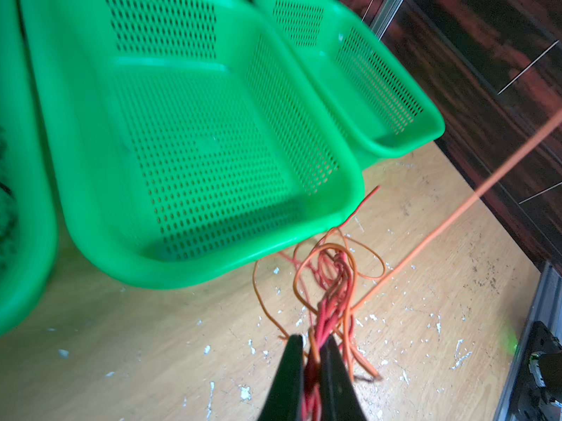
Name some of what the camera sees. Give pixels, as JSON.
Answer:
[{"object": "tangled red cable", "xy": [327, 309]}]

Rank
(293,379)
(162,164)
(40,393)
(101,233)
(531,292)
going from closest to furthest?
1. (293,379)
2. (101,233)
3. (40,393)
4. (162,164)
5. (531,292)

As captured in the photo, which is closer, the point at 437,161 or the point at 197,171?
the point at 197,171

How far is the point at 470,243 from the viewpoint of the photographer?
43.8 cm

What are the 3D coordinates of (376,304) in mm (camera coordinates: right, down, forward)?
(134, 123, 314)

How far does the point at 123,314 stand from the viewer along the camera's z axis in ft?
0.769

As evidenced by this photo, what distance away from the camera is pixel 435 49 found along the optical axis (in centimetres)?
56.2

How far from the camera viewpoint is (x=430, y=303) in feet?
1.122

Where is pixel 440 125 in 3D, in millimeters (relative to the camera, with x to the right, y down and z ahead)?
(306, -153, 420)

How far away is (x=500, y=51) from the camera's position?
463 mm

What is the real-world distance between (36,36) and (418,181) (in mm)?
563

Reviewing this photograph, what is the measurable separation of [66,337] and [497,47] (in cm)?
81.6

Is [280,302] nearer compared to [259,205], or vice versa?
[280,302]

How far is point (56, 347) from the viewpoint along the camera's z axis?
0.700 ft

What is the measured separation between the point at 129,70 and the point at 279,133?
0.718ft

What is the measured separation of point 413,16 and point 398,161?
1.296 ft

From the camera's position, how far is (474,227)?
470 millimetres

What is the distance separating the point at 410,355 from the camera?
0.293 m
